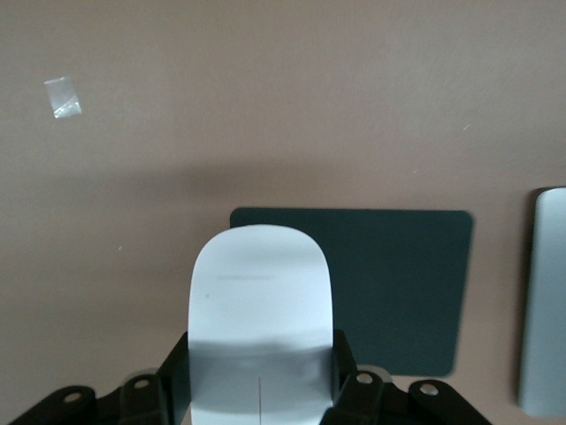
Tell me the distance from the viewpoint to the point at [254, 160].
=> 287 mm
Which is at less depth: the point at [113, 249] or the point at [548, 19]?
=> the point at [548, 19]
Please report the distance between the lens and the point at [397, 66].
=> 259 mm
Along the viewing direction, how far away is the point at [56, 79]?
=> 285 mm
For this image, determine the depth of the point at [245, 50].
=> 266 mm
Estimate how far from the lens the point at [460, 246] is.
=> 288 mm
What's the spatial distance between the point at [245, 50] and the point at [56, 79]?
=> 163 mm
